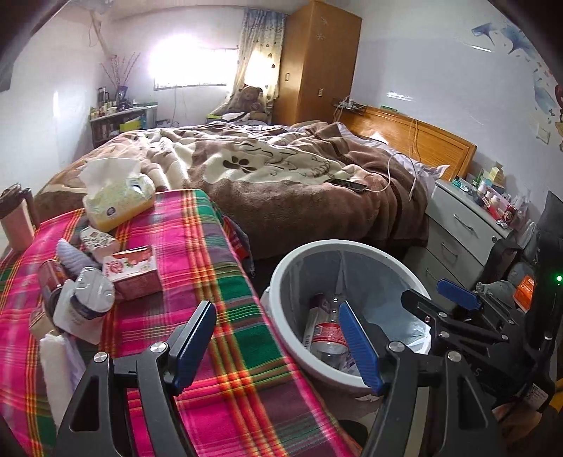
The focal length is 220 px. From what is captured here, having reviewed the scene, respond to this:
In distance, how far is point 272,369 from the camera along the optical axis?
0.180 meters

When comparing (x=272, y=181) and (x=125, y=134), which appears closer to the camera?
(x=272, y=181)

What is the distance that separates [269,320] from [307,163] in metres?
0.766

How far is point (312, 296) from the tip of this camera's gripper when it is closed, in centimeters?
27.1

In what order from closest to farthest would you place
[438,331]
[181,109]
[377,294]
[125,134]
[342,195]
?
[438,331]
[377,294]
[342,195]
[125,134]
[181,109]

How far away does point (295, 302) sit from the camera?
35.8 centimetres

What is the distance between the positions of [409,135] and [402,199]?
2.570ft

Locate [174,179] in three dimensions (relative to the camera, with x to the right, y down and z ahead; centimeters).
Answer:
(-32.6, -20.9, 59.6)

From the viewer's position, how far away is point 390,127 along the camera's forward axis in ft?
4.209

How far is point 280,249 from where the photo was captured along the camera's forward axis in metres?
0.619

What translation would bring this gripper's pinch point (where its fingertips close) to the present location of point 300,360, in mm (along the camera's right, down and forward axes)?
(21, 76, 59)

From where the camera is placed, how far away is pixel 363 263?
354mm

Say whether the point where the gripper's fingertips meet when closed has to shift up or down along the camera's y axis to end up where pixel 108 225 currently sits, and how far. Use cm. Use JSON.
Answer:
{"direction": "up", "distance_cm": 7.0}

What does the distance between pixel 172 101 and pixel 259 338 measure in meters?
2.779

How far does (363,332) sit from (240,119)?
8.130ft

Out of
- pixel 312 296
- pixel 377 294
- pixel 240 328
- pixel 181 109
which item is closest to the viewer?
pixel 240 328

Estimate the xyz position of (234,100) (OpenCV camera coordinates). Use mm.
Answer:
(-513, -1684, 2046)

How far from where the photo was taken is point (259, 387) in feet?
0.531

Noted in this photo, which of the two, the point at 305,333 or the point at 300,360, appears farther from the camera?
the point at 305,333

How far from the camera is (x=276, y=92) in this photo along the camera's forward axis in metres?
2.103

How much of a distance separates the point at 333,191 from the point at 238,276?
506 mm

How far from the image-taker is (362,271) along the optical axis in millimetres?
360

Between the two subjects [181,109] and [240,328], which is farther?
[181,109]

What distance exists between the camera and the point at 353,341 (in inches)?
3.61

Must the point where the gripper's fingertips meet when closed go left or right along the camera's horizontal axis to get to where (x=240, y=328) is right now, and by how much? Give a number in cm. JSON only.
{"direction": "left", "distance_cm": 4.0}

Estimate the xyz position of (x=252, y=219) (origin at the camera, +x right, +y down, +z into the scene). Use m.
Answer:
(-0.072, -0.073, 0.568)

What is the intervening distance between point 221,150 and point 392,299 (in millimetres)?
763
